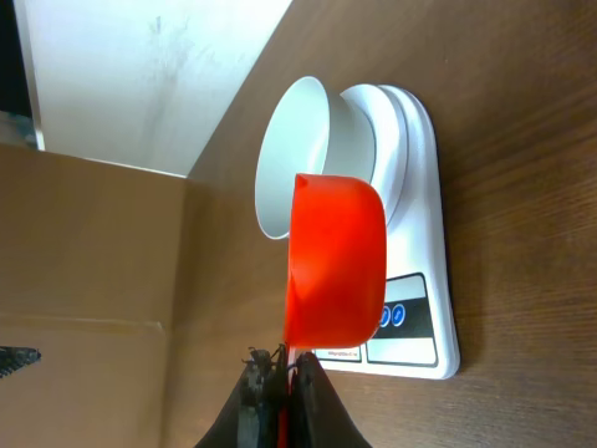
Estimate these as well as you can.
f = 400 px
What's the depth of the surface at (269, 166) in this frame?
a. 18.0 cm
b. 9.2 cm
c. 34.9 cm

c.

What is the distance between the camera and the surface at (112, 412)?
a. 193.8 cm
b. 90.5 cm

b.

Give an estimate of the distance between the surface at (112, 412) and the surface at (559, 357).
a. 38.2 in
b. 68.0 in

a.

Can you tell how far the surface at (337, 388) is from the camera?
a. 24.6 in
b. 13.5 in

b.

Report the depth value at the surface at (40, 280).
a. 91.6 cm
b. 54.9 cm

a.

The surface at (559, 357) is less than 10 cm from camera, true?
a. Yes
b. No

b.

